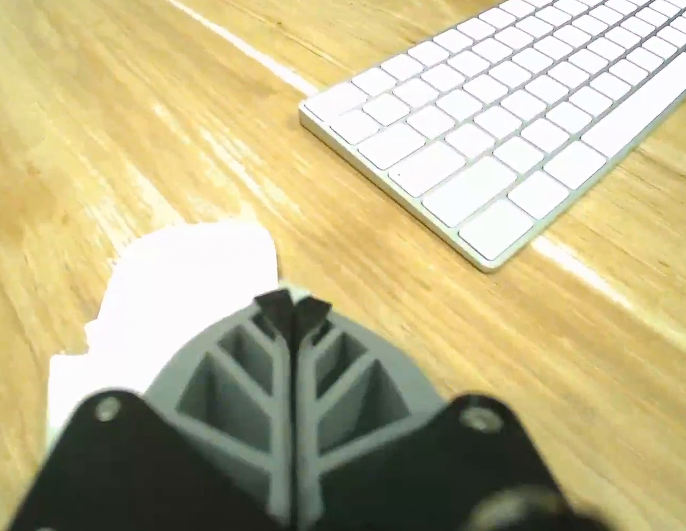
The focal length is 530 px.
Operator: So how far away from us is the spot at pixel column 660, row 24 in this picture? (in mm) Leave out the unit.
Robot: 281
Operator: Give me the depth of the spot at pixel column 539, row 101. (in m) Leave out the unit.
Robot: 0.237
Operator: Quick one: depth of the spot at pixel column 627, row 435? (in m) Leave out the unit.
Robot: 0.157
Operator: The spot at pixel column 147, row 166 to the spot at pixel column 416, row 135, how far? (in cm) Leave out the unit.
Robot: 12.0
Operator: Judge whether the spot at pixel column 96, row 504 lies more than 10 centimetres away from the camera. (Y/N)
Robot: N
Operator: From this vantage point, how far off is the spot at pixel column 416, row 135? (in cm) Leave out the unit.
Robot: 22.3
